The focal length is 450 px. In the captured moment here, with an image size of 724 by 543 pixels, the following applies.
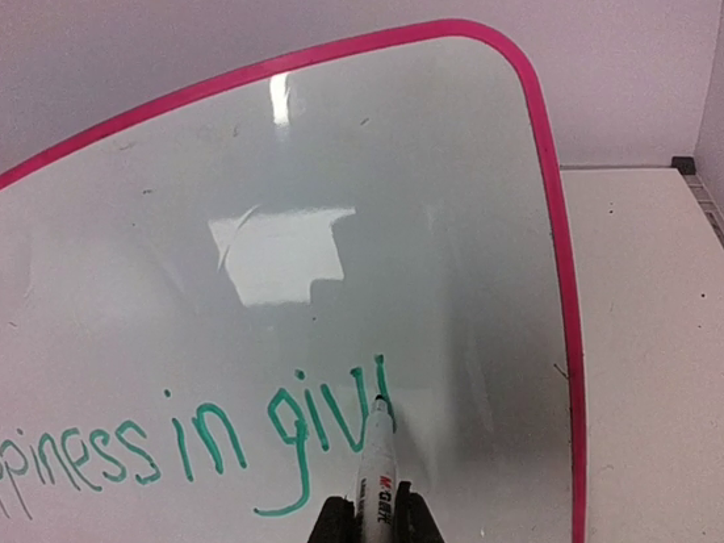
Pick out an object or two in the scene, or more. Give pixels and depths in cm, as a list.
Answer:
- whiteboard [355,168]: 13.8 cm
- white marker [379,471]: 9.6 cm

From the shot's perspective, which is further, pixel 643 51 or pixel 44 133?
pixel 44 133

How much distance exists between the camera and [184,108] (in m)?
0.14

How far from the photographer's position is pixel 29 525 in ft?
0.59

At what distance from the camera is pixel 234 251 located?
14.5cm

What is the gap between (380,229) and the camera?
0.14m

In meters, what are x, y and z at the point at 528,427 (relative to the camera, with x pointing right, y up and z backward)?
(0.059, -0.055, -0.147)

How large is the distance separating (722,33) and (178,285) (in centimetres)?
54.4

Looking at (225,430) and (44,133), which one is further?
(44,133)

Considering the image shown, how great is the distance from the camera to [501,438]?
0.486 feet

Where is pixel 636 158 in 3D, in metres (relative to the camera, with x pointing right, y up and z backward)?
(0.333, 0.141, -0.471)

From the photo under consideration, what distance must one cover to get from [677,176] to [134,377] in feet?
1.73

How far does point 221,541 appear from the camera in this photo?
0.17 meters

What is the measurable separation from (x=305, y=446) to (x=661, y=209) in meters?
0.41

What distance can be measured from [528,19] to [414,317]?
38.9 centimetres

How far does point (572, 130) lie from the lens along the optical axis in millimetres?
467

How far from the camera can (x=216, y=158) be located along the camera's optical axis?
0.14 metres

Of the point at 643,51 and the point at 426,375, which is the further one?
the point at 643,51
